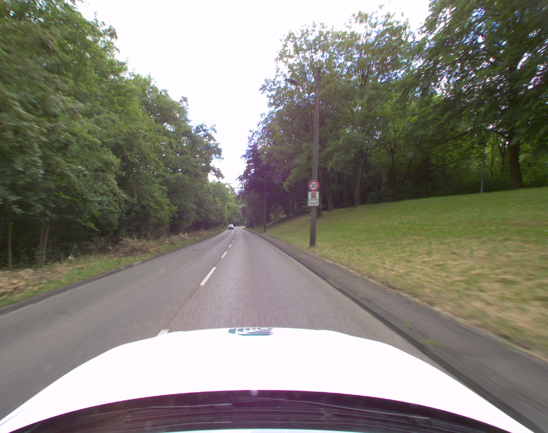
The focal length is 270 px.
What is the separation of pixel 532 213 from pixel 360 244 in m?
5.49

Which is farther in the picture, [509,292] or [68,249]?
[68,249]

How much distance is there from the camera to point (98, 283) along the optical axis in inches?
278

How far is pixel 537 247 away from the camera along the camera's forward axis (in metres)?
6.77

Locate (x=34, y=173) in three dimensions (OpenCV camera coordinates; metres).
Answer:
(-6.12, -1.07, 6.40)

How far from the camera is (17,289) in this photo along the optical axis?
17.1ft

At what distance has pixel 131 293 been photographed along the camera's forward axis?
592cm

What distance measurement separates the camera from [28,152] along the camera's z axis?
664 centimetres

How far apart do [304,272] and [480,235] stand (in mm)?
5290

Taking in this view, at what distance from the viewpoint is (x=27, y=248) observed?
30.3 feet

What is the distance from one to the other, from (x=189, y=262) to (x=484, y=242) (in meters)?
10.0

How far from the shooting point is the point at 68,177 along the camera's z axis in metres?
9.10

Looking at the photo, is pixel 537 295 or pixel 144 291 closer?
pixel 537 295

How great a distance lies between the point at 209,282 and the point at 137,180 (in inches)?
437

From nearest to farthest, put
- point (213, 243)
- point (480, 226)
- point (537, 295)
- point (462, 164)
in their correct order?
point (537, 295), point (480, 226), point (213, 243), point (462, 164)

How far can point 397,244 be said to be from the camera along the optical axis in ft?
35.6

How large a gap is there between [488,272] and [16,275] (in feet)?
33.5

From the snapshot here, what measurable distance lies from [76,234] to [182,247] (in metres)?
6.89

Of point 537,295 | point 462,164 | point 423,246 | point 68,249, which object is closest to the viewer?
point 537,295

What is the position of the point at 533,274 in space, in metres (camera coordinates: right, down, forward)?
(4.66, 1.05, 5.47)

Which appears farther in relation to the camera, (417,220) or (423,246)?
(417,220)

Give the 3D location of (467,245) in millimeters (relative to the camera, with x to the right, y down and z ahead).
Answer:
(5257, 805, 8141)

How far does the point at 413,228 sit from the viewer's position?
42.5 ft
